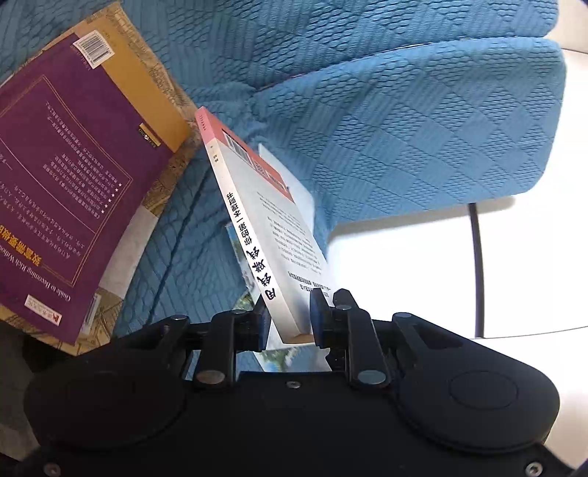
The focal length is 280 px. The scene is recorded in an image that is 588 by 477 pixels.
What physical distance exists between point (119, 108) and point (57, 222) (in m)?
0.10

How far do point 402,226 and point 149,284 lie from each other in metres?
0.61

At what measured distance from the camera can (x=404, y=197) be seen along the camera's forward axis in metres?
0.52

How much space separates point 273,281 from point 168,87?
0.23 metres

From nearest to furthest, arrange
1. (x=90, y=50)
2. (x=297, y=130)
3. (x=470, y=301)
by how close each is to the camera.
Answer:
(x=90, y=50) → (x=297, y=130) → (x=470, y=301)

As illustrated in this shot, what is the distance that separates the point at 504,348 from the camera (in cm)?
41.0

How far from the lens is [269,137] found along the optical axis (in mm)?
415

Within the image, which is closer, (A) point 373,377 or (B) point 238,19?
(A) point 373,377

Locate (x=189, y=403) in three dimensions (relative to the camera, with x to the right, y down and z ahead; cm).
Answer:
(-2.3, 3.8, 4.9)

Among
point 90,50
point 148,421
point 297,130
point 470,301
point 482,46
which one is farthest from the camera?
point 470,301

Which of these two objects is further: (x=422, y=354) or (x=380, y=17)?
(x=380, y=17)

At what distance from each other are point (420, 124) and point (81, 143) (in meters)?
0.43

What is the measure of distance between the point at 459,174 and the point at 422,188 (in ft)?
0.27

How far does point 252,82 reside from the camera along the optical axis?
35.2cm

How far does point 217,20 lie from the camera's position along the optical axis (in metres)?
0.26

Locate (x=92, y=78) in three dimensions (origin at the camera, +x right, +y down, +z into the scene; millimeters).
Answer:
(-157, -121, 146)

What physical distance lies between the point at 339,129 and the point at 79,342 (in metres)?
0.42

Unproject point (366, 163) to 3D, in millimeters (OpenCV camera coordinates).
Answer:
(132, -121, 461)

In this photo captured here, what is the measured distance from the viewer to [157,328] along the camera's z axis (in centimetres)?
8.2

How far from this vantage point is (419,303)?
0.56m

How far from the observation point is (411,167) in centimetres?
45.2

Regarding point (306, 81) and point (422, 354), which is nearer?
point (422, 354)

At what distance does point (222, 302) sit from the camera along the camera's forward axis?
301mm
